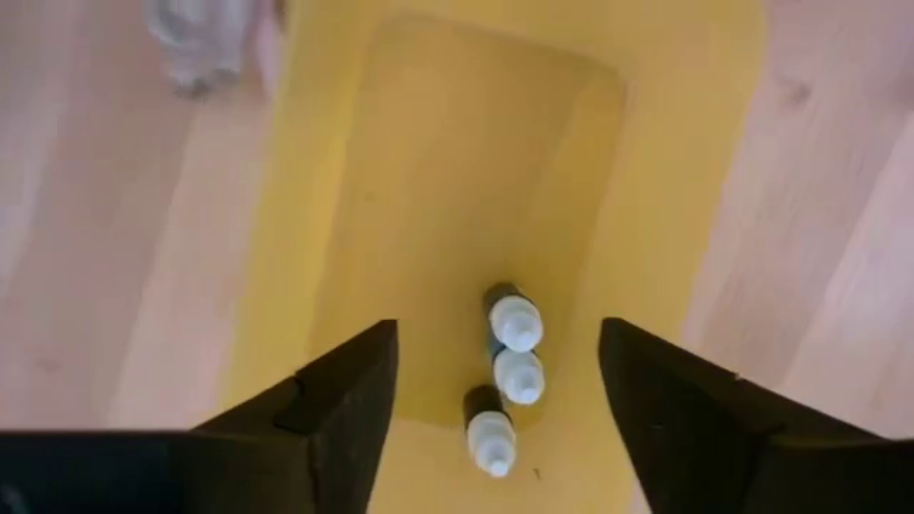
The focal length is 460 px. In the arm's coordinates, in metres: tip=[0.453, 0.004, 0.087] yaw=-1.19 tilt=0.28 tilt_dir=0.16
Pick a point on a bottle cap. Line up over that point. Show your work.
Bottle cap: at (519, 366)
Where the gripper would land: (473, 291)
Gap right in the picture ≈ 0.014 m
Gap up in the picture ≈ -0.023 m
Picture right, in the arm's axes = (cos(yaw), sin(yaw)) = (cos(-1.19), sin(-1.19)) = (0.372, -0.928)
Picture up, in the arm's axes = (-sin(yaw), cos(yaw)) = (0.928, 0.372)
Move = gap right × picture right + gap up × picture up = 0.014 × (0.372, -0.928) + (-0.023) × (0.928, 0.372) = (-0.016, -0.022) m
Target = tip + move = (0.453, 0.004) + (-0.016, -0.022) = (0.437, -0.018) m
Length of the move = √((-0.016)² + (-0.022)²) = 0.027 m
Already lined up (within 0.02 m)? 0.027 ≥ 0.02, so no
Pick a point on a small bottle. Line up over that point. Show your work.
Small bottle: at (490, 429)
Where the gripper would land: (473, 291)
Gap right in the picture ≈ 0.004 m
Gap up in the picture ≈ -0.048 m
Picture right, in the arm's axes = (cos(yaw), sin(yaw)) = (cos(-1.19), sin(-1.19)) = (0.372, -0.928)
Picture up, in the arm's axes = (-sin(yaw), cos(yaw)) = (0.928, 0.372)
Move = gap right × picture right + gap up × picture up = 0.004 × (0.372, -0.928) + (-0.048) × (0.928, 0.372) = (-0.043, -0.022) m
Target = tip + move = (0.453, 0.004) + (-0.043, -0.022) = (0.410, -0.018) m
Length of the move = √((-0.043)² + (-0.022)²) = 0.048 m
Already lined up (within 0.02 m)? 0.048 ≥ 0.02, so no
